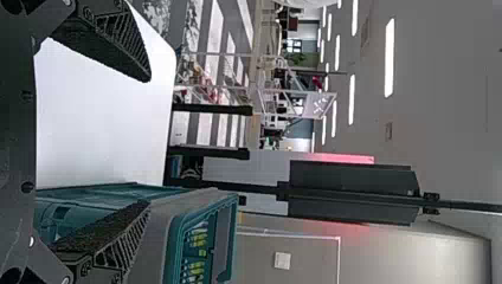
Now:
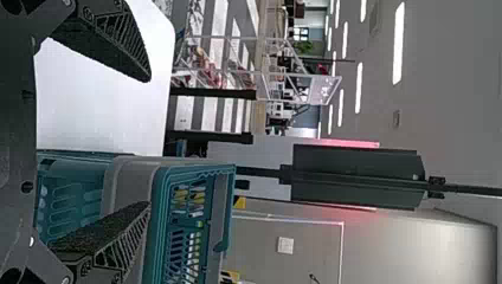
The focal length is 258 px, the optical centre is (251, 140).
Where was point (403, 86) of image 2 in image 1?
[394, 99]
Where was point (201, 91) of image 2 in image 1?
[197, 107]
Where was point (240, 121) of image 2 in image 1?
[235, 133]
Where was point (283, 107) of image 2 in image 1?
[277, 117]
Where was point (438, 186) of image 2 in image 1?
[433, 202]
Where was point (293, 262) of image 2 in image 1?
[290, 278]
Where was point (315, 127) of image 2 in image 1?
[309, 137]
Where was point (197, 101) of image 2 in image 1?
[192, 115]
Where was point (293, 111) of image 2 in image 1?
[287, 122]
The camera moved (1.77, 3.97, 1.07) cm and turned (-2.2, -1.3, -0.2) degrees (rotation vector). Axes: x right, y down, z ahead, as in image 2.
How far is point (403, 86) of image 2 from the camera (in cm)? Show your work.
Match in image 1: (394, 99)
Lens distortion: small
Corrected for the turn = (394, 99) rotated by (2.2, 1.3, 0.2) degrees = (403, 89)
Parallax in y = 89 - 86 = 3 px, too small to triangulate
Depth: about 369.5 cm
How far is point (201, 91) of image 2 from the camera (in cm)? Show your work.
Match in image 1: (197, 107)
Lens distortion: small
Corrected for the turn = (197, 107) rotated by (2.2, 1.3, 0.2) degrees = (203, 97)
Parallax in y = 97 - 91 = 6 px, too small to triangulate
Depth: about 179.2 cm
